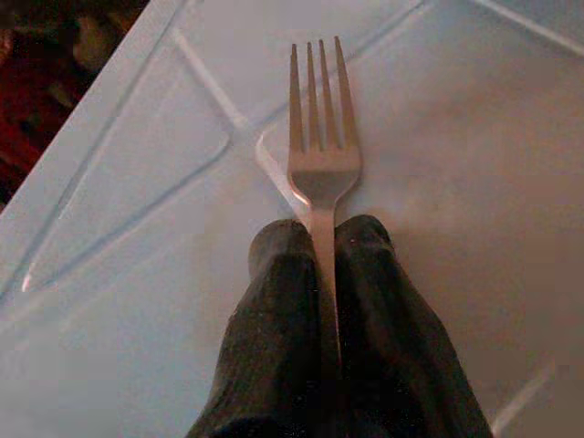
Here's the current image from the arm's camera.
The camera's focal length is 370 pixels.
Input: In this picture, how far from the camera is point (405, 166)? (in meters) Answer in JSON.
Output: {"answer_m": 0.113}
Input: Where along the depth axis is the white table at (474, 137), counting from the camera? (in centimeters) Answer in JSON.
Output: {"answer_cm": 11.2}
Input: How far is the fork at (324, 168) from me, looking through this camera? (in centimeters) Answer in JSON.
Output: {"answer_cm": 11.6}
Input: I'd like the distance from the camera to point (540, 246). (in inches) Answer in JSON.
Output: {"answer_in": 3.6}
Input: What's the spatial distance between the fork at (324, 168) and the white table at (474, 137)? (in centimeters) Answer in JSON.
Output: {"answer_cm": 4.7}
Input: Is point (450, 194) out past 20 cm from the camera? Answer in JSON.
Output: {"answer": false}
